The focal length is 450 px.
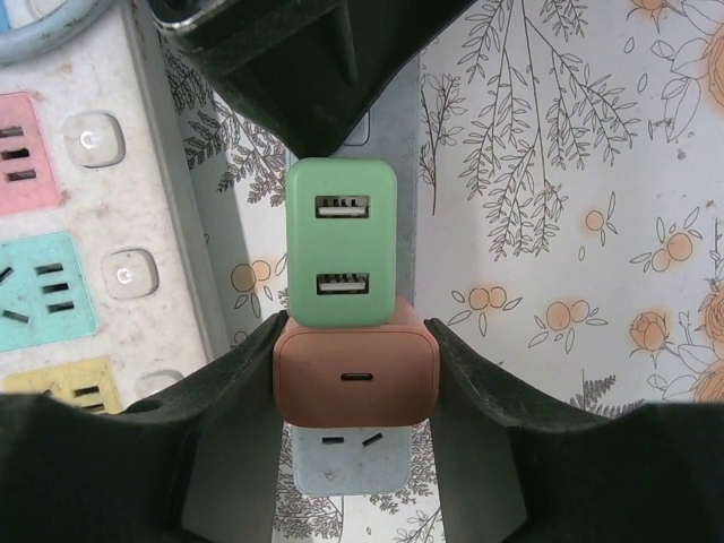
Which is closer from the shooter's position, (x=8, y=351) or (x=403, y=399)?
(x=403, y=399)

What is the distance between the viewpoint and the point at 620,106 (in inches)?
7.05

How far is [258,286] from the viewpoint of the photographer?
0.579 feet

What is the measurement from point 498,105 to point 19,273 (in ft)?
0.582

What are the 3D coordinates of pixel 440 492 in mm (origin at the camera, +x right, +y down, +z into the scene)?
(20, 57, 114)

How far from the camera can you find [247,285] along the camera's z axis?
0.176 m

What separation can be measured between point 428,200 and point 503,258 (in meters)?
0.040

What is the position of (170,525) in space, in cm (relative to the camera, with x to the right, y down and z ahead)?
(-2.7, 3.6, 6.2)

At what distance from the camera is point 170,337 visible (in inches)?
5.76

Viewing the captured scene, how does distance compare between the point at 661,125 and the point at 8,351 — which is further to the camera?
the point at 661,125

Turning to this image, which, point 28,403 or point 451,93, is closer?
point 28,403

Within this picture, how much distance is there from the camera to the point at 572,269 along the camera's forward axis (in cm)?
18.9

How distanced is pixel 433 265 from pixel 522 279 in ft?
0.128

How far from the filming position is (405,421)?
0.116 m

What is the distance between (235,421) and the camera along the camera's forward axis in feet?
0.264

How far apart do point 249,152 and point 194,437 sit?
0.419ft

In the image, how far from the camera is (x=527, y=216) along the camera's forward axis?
18.3 cm
